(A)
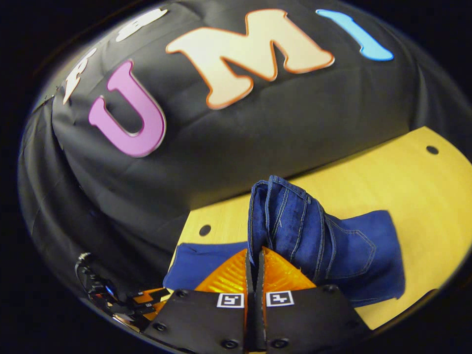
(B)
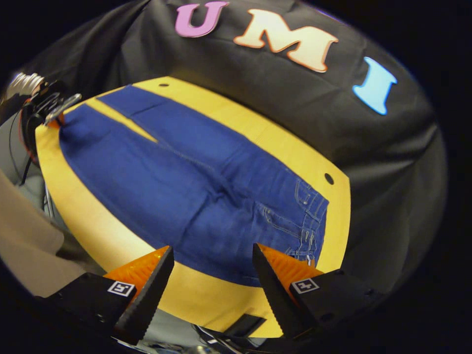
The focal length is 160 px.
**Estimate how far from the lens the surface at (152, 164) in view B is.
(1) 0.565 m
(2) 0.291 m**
(2) 0.291 m

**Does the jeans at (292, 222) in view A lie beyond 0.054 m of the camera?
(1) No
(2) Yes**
(2) Yes

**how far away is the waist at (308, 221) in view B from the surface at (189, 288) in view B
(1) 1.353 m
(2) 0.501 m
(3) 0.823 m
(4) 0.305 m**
(4) 0.305 m

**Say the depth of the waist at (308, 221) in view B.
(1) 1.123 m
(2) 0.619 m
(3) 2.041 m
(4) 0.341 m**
(4) 0.341 m

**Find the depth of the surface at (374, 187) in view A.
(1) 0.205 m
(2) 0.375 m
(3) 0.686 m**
(1) 0.205 m

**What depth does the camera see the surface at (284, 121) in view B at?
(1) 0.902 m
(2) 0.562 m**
(2) 0.562 m

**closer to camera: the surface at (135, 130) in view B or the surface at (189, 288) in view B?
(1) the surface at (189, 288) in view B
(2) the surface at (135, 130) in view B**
(1) the surface at (189, 288) in view B

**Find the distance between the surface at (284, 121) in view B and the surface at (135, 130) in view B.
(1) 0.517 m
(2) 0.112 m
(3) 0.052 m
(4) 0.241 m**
(1) 0.517 m

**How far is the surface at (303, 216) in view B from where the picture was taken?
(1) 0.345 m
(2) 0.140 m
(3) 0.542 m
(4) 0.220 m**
(1) 0.345 m

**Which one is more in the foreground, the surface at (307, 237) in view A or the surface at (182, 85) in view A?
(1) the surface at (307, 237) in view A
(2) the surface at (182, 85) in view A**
(1) the surface at (307, 237) in view A

